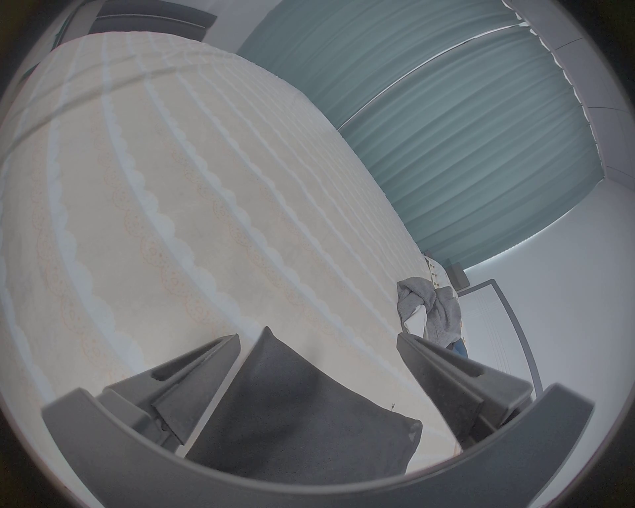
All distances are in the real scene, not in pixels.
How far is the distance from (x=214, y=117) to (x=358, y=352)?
0.42 meters

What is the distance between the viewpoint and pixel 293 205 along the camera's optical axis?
253 millimetres

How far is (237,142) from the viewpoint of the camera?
0.22 metres

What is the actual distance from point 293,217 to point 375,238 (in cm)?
30.5

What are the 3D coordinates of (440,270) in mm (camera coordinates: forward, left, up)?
(1034, -855, -110)

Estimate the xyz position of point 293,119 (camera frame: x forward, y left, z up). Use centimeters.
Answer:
(45.9, 7.6, 43.2)

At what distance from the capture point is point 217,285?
129mm

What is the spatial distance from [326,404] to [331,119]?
1.69 metres

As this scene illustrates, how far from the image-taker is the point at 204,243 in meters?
0.13

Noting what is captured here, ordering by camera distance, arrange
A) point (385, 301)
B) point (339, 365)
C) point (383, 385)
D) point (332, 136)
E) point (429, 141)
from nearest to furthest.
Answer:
1. point (339, 365)
2. point (383, 385)
3. point (385, 301)
4. point (332, 136)
5. point (429, 141)

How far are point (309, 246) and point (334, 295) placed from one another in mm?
77

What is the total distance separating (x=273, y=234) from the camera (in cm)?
20.0

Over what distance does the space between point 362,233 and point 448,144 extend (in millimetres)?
1313

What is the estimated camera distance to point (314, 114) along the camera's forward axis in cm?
74.0

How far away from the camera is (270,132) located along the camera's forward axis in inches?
12.07

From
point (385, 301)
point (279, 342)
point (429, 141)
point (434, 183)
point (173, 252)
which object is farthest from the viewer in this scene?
point (434, 183)

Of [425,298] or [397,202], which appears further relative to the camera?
[397,202]

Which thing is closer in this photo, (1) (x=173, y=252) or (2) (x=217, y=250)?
(1) (x=173, y=252)

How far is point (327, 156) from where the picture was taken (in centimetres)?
50.5

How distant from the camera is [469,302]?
1006 millimetres

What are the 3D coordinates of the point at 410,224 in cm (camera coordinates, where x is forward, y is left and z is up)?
(140.8, -83.4, 26.9)

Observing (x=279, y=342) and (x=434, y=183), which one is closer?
(x=279, y=342)

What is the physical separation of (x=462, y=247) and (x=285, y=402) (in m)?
1.81
